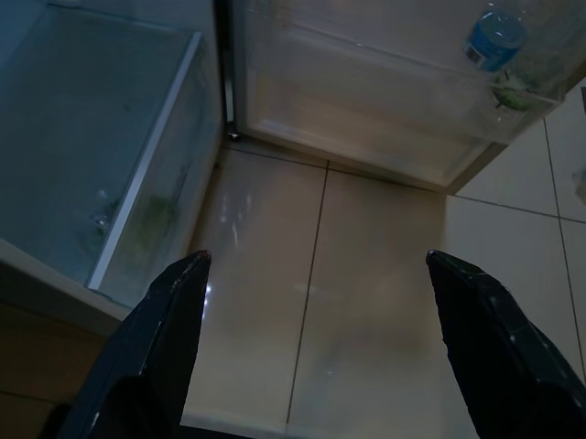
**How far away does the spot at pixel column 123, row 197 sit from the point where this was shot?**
About 418 millimeters.

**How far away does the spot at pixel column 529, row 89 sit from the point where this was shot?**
About 430 millimeters.

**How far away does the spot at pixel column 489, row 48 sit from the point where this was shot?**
About 402 millimeters.

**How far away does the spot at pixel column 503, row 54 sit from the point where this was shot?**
About 402 millimeters.

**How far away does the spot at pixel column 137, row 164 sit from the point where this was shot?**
About 428 millimeters.

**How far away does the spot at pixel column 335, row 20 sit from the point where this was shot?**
About 442 millimeters.

